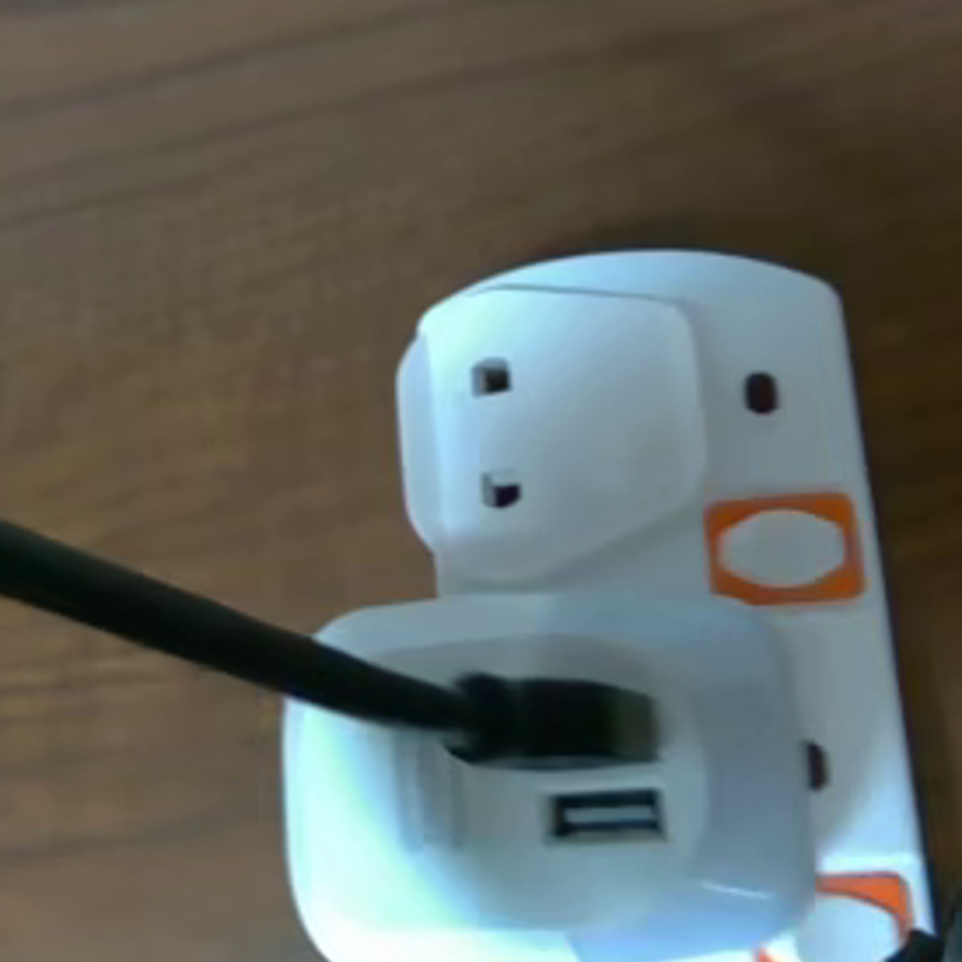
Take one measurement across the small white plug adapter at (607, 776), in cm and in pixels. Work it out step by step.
True size ≈ 6.6 cm
Edges: (287, 804), (803, 759)
Size in the image = √((803 - 287)² + (804 - 759)²) = 518 px
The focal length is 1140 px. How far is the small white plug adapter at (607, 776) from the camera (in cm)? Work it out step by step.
Distance from the camera = focal length × true size / size in the image = 1140 × 6.6 / 518 = 14.5 cm
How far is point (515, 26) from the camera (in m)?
0.218
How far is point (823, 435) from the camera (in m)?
0.167
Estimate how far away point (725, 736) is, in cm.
13.3
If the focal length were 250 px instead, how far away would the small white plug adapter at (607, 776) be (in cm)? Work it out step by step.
Distance from the camera = focal length × true size / size in the image = 250 × 6.6 / 518 = 3.2 cm
